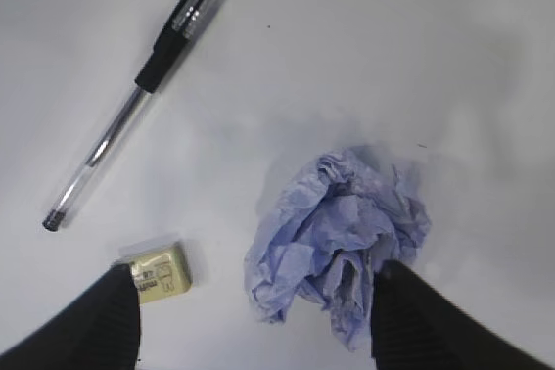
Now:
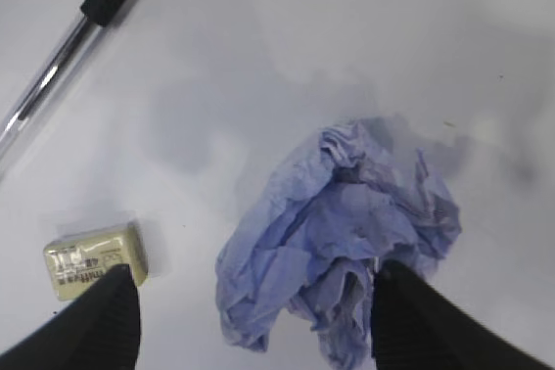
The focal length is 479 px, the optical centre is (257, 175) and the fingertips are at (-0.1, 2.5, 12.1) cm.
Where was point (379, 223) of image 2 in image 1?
[365, 221]
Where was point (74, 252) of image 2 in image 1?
[134, 267]
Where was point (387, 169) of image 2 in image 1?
[371, 182]
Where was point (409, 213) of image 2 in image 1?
[391, 214]
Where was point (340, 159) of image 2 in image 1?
[334, 176]
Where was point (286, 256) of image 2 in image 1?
[295, 249]
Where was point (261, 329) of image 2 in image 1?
[280, 305]
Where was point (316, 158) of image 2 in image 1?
[315, 176]
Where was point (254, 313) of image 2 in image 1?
[272, 292]
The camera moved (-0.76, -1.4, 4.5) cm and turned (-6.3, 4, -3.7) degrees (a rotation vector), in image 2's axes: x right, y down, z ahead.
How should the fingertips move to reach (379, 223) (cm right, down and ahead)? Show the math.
Match in image 1: (365, 221)
Lens distortion: small
Corrected for the turn = (365, 221) rotated by (6.3, -4, 3.7) degrees = (328, 174)
Shift in x = 328 - 379 = -51 px
Pixels from centre = 328 - 257 = 71 px
Depth = (focal length * move right - pixels from centre * move ahead) / shift = (479 * (-0.76) - 71 * 4.5) / (-51) = (-364.04 - 319.5) / (-51) = -683.54 / (-51) = 13.4 cm
Right of the camera = (x - centre x) * depth / focal length = (379 - 257) * 13.4 / 479 = 3.4 cm
Down from the camera = (y - centre y) * depth / focal length = (223 - 175) * 13.4 / 479 = 1.3 cm
Offset = (right, down, depth) - fingertips = (3.4, 1.3, 13.4) - (-0.1, 2.5, 12.1) = (3.5, -1.2, 1.3) cm
Would closing now pinch that exact spot? no
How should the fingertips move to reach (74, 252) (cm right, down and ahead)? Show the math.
Match in image 1: (134, 267)
Lens distortion: small
Corrected for the turn = (134, 267) rotated by (6.3, -4, 3.7) degrees = (96, 205)
Shift in y = 205 - 252 = -47 px
Pixels from centre = 205 - 175 = 30 px
Depth = (focal length * move down - pixels from centre * move ahead) / shift = (479 * (-1.4) - 30 * 4.5) / (-47) = (-670.6 - 135) / (-47) = -805.6 / (-47) = 17.1 cm
Right of the camera = (x - centre x) * depth / focal length = (74 - 257) * 17.1 / 479 = -6.5 cm
Down from the camera = (y - centre y) * depth / focal length = (252 - 175) * 17.1 / 479 = 2.7 cm
Offset = (right, down, depth) - fingertips = (-6.5, 2.7, 17.1) - (-0.1, 2.5, 12.1) = (-6.4, 0.2, 5.0) cm
Would closing now pinch that exact spot? no
